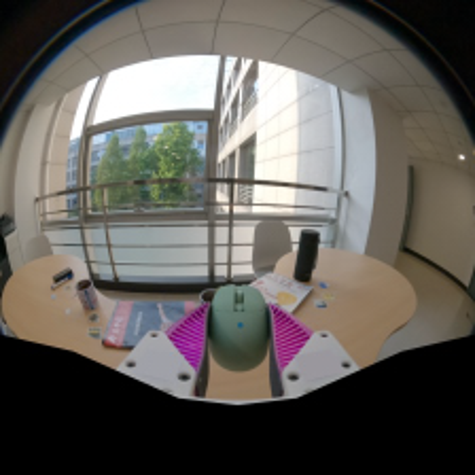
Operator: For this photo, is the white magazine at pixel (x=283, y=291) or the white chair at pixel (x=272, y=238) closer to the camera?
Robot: The white magazine
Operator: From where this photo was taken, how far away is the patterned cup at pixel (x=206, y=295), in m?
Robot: 0.491 meters
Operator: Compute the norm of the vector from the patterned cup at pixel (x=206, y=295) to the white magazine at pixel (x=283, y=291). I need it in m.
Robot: 0.299 meters
